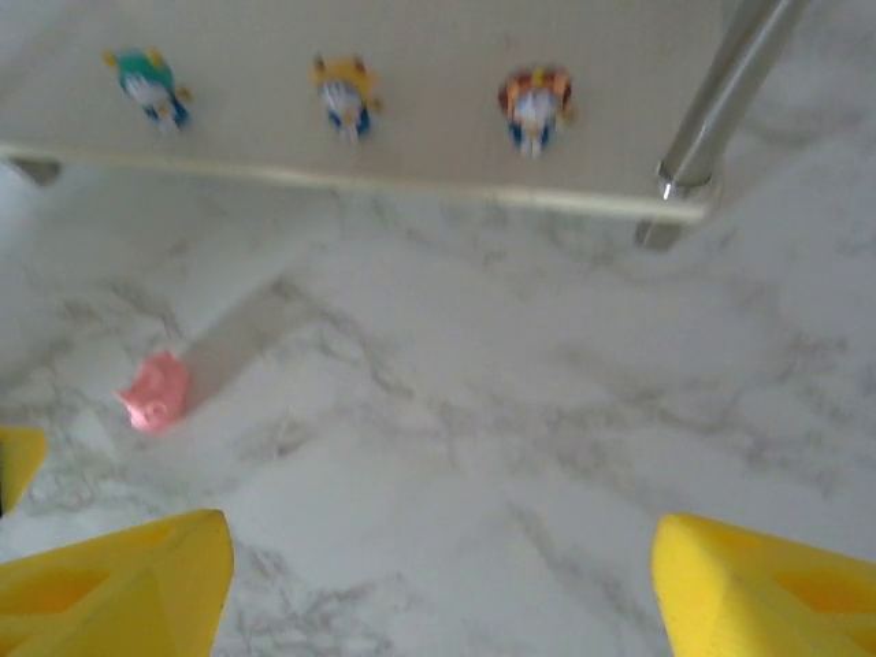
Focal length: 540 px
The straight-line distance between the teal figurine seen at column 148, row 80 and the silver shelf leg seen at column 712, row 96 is 30 cm.
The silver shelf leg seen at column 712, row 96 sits 24 cm from the camera.
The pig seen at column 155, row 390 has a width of 5 cm.
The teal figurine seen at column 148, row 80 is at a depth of 31 cm.
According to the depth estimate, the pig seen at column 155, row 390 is 32 cm from the camera.
